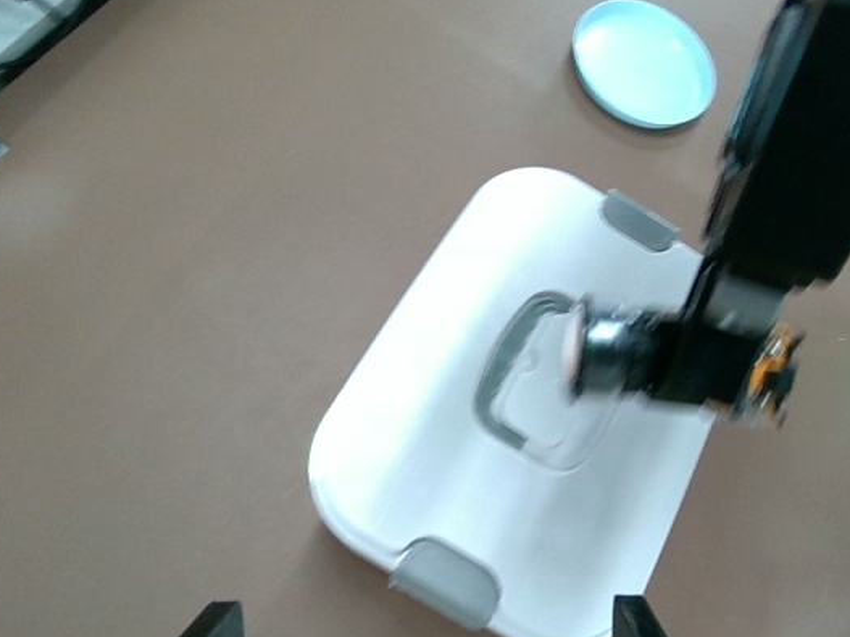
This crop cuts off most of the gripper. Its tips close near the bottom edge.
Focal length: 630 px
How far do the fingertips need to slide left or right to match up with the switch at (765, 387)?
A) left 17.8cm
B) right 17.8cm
B)
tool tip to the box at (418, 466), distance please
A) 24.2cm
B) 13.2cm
A)
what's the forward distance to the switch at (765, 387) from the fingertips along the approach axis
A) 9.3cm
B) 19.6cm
B)
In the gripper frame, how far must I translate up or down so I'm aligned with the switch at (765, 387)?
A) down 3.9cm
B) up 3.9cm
B)
